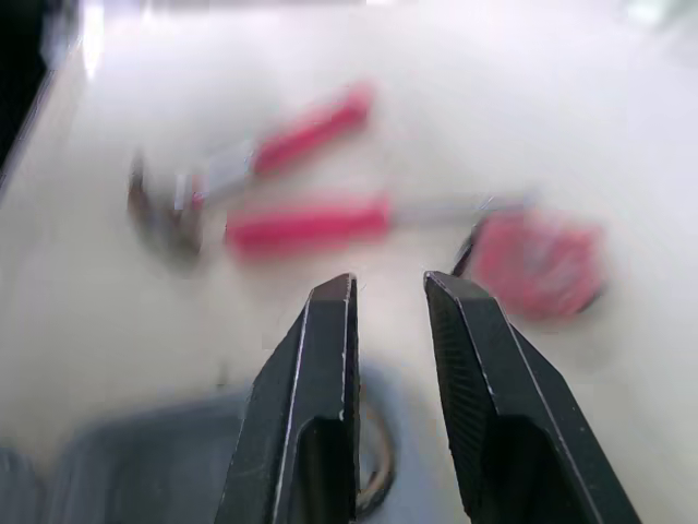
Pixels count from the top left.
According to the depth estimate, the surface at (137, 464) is 5.9 inches from the camera.
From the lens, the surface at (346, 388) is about 2.5 inches away.
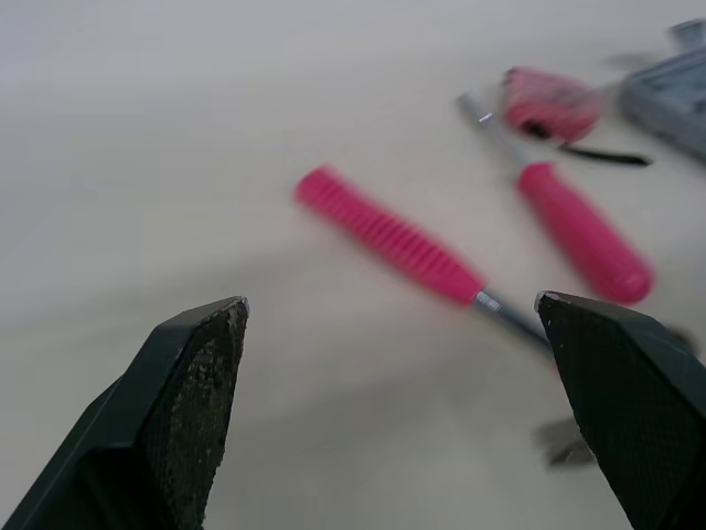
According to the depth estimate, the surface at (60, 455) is 2.2 inches from the camera.
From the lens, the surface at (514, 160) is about 9.3 inches away.
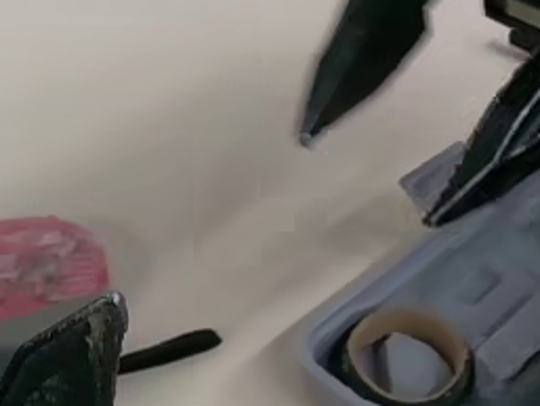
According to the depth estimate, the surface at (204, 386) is 9.8 inches from the camera.
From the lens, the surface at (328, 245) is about 11.9 inches away.
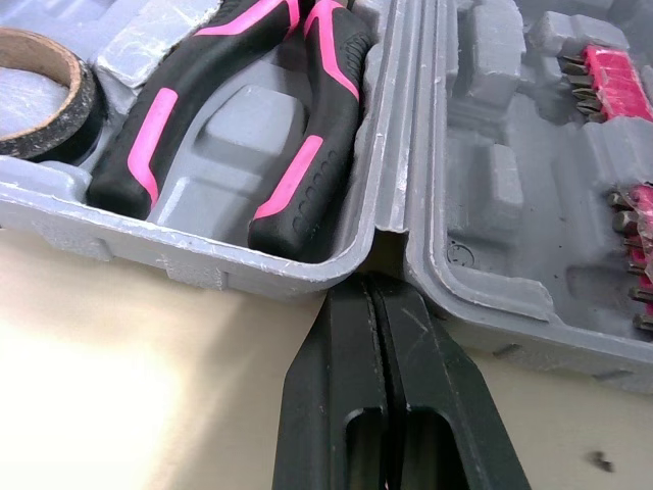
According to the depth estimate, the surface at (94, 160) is 3.8 inches from the camera.
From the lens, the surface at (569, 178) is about 4.9 inches away.
